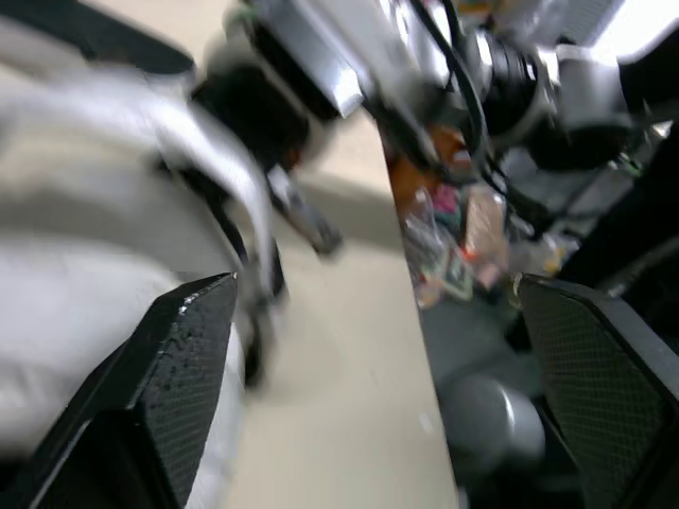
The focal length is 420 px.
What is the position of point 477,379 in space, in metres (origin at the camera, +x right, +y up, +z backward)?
(0.122, -0.111, -0.369)

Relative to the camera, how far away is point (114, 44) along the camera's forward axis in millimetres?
273

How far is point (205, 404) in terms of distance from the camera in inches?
3.09

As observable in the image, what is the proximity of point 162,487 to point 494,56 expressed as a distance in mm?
265

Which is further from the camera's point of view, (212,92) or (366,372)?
(366,372)

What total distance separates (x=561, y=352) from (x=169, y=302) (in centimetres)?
7.6

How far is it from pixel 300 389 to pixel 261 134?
106mm

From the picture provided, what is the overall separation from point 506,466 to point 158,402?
33.3cm

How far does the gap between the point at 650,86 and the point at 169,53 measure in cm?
31.6

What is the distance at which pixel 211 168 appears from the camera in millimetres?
127

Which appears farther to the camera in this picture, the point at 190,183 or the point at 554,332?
the point at 190,183

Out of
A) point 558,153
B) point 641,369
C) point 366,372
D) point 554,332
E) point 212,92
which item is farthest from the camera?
point 558,153

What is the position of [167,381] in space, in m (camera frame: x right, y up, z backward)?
(-0.027, -0.020, -0.064)

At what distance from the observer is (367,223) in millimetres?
293

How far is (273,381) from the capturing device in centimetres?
17.5

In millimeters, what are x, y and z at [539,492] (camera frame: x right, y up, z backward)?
(147, -177, -306)

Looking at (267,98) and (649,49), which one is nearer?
(267,98)

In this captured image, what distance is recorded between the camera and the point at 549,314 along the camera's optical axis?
0.290ft

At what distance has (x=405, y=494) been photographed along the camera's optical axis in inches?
6.45

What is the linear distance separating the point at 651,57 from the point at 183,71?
30.0 centimetres

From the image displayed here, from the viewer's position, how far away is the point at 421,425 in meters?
0.189

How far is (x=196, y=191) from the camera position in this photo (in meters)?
0.150

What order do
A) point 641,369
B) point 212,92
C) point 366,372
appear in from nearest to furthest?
1. point 641,369
2. point 212,92
3. point 366,372
